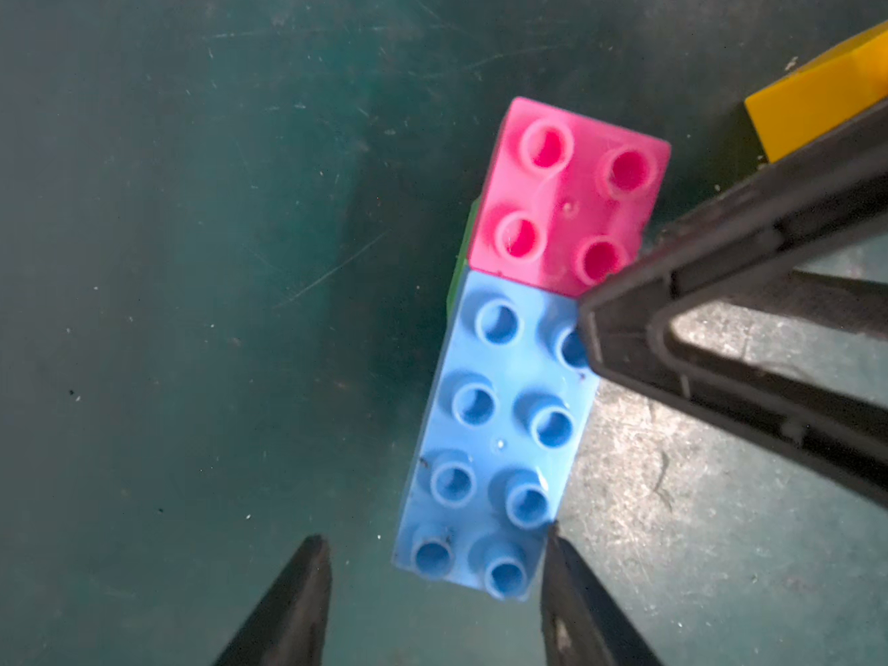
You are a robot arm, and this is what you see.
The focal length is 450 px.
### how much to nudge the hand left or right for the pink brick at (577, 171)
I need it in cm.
right: 2.9

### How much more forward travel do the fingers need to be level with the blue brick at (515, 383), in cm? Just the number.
1.7

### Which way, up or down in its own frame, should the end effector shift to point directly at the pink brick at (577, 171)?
up

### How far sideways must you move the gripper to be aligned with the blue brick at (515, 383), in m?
right: 0.017

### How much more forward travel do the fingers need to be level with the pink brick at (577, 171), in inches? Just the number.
1.2

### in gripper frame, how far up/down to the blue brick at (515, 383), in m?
up: 0.032

